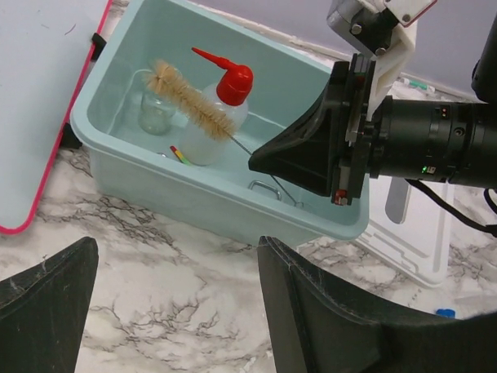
The straight-line distance between the gripper tips and the red nozzle at [235, 85] is 260 mm.
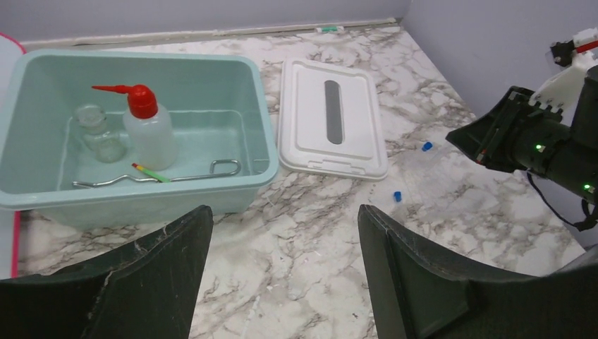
The straight-line distance between the gripper tips and the teal bin at [206, 86] is 382 mm.
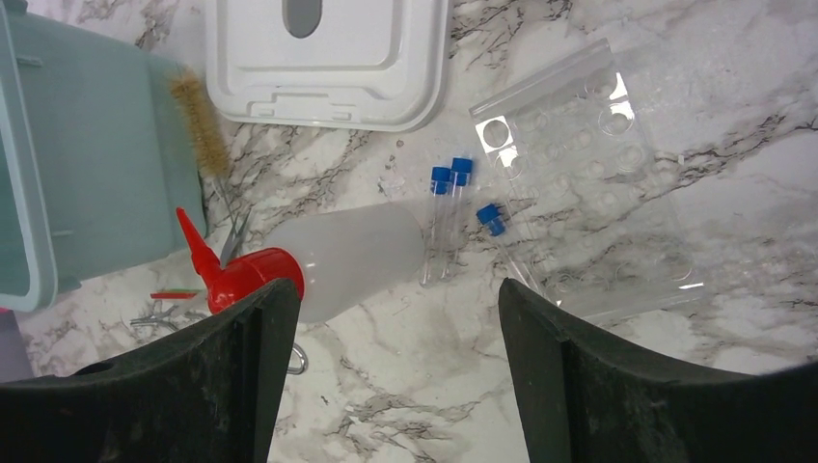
The straight-line distance between the gripper tips and the teal bin at [100, 176] is 275 mm.
